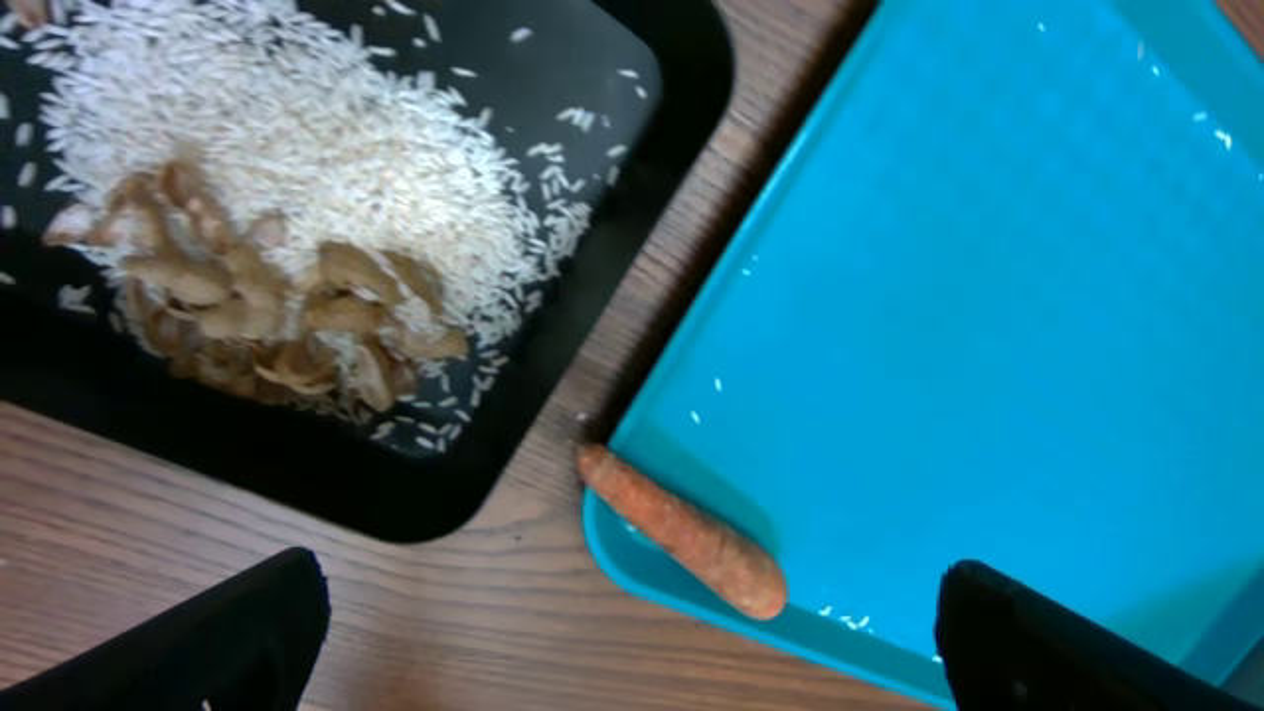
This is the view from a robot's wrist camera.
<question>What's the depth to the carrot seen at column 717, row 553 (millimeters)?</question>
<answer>Roughly 244 millimeters from the viewpoint.</answer>
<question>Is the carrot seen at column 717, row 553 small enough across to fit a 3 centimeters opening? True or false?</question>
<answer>true</answer>
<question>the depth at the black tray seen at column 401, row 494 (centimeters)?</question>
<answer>Maybe 22.2 centimeters.</answer>
